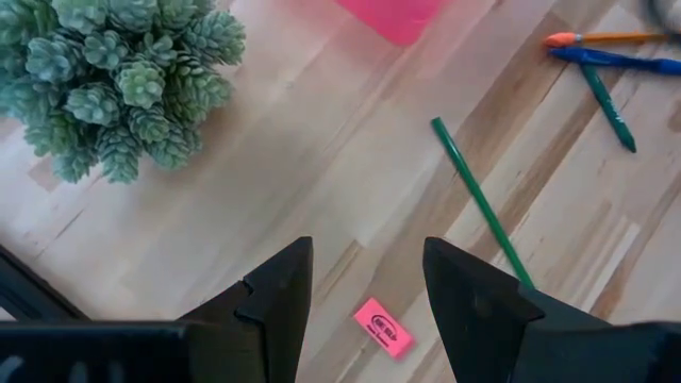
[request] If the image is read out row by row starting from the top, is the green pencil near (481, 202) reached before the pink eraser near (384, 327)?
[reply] Yes.
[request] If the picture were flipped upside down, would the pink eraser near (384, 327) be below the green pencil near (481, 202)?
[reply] No.
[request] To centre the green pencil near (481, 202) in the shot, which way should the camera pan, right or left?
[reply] Right.
